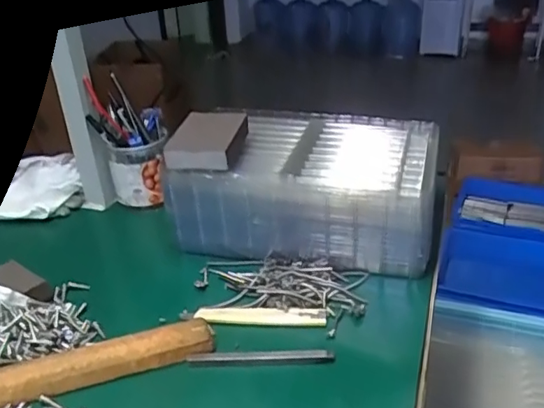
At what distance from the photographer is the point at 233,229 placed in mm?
581

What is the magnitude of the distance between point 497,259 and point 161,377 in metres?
1.258

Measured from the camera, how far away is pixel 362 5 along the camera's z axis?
89.17 inches

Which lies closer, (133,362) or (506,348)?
(133,362)

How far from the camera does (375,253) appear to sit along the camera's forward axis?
1.815ft

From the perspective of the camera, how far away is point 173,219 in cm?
59.5

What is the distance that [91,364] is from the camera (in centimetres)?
45.6

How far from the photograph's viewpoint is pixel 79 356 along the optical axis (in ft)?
1.527

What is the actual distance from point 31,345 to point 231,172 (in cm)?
23.9

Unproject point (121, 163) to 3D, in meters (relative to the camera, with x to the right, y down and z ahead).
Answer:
(-0.185, -0.050, 0.684)

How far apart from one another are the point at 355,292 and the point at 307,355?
0.100 metres

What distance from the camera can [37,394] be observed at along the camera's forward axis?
0.447 metres

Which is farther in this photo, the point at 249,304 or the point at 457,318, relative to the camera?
the point at 457,318

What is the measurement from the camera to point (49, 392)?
0.447m

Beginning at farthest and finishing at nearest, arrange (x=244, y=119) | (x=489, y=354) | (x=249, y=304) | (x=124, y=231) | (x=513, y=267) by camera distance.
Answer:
(x=513, y=267) → (x=489, y=354) → (x=124, y=231) → (x=244, y=119) → (x=249, y=304)

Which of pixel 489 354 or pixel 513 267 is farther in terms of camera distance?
pixel 513 267

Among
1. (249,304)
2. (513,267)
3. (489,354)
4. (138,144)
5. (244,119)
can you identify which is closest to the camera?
(249,304)

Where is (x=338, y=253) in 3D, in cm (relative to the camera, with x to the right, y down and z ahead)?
(6.8, 5.1, 56.6)

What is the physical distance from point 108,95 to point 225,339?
0.347 m

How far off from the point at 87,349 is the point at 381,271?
0.942ft

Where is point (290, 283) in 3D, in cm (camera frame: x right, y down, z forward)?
(1.8, 7.9, 54.7)

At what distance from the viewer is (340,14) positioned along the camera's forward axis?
2.363 metres

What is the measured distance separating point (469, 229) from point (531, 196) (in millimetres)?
330
